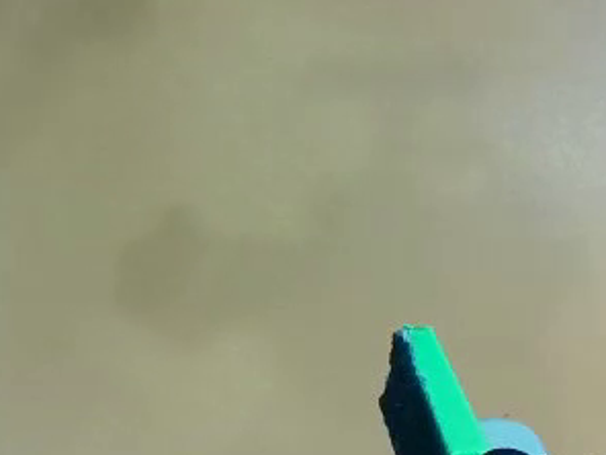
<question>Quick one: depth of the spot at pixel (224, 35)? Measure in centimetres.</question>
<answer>That's 29.9 cm.</answer>
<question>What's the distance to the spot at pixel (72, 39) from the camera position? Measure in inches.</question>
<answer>Looks like 11.0 in.</answer>
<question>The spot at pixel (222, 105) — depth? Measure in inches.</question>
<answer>11.7 in, roughly.</answer>
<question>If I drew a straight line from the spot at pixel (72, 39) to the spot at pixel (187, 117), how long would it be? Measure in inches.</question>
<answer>roughly 2.2 in</answer>
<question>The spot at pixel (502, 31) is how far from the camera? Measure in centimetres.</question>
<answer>Roughly 34.1 cm.</answer>
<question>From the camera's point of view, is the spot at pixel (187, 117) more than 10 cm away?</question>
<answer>yes</answer>
